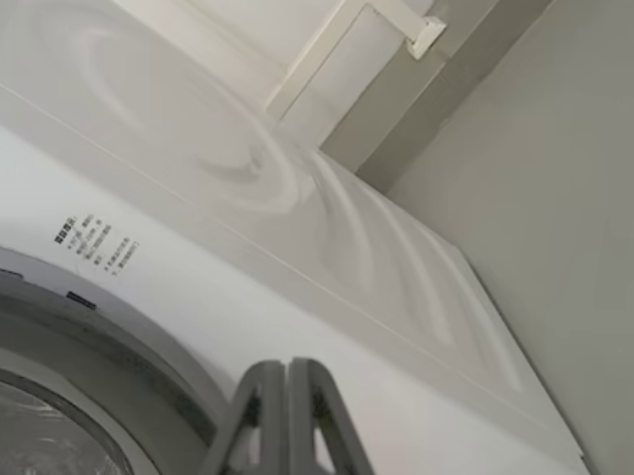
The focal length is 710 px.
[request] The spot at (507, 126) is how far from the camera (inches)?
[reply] 41.1 inches.
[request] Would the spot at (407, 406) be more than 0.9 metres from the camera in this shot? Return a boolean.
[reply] False
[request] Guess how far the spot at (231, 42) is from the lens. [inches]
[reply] 48.5 inches.
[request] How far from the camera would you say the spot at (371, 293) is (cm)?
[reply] 55.5 centimetres.
